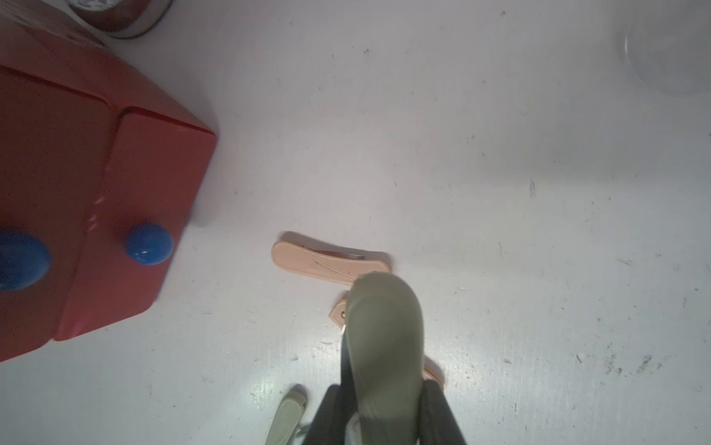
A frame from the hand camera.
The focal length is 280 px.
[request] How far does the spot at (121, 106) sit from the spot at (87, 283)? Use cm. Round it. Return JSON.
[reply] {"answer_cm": 12}
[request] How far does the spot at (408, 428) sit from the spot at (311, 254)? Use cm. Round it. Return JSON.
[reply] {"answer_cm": 15}
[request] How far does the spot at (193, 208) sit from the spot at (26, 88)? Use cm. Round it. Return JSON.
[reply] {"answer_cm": 13}
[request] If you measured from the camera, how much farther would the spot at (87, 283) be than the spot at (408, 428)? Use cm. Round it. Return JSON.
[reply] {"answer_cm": 12}
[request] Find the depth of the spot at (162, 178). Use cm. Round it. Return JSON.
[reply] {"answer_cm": 21}
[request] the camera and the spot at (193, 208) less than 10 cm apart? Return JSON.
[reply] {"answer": false}
